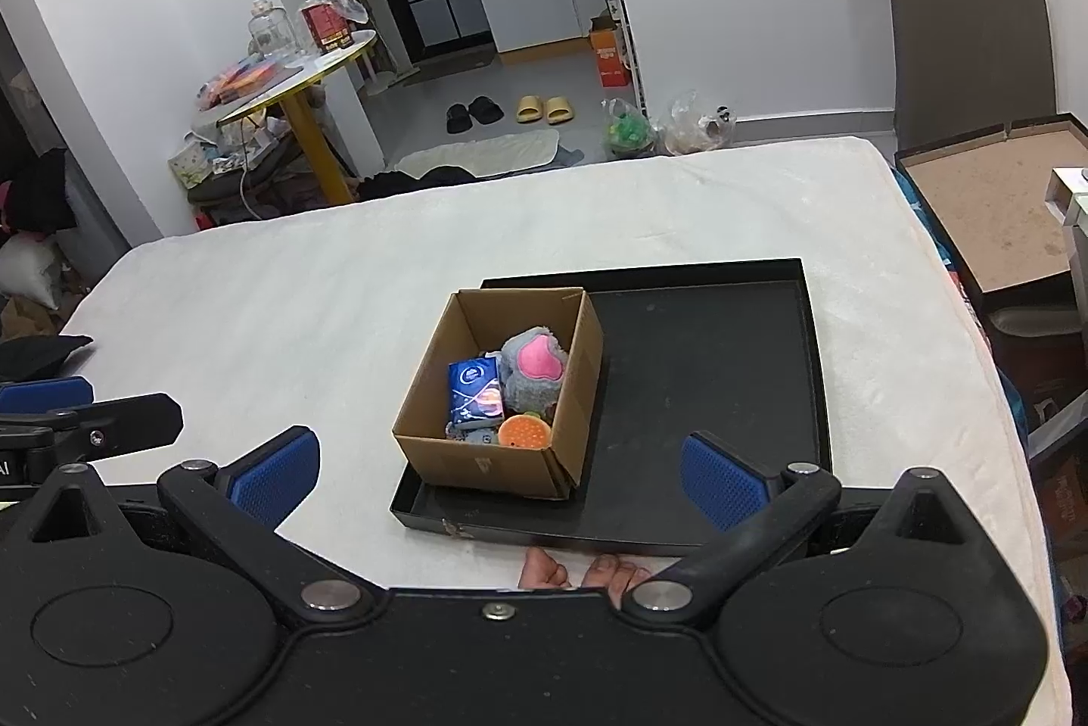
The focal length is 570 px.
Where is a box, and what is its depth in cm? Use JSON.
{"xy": [480, 318], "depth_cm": 57.9}
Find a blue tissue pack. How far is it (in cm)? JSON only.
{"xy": [476, 403], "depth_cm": 50.6}
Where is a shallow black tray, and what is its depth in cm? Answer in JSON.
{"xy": [716, 348], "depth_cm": 52.6}
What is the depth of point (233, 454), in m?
0.625
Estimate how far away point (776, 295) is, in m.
0.544
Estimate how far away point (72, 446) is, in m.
0.130
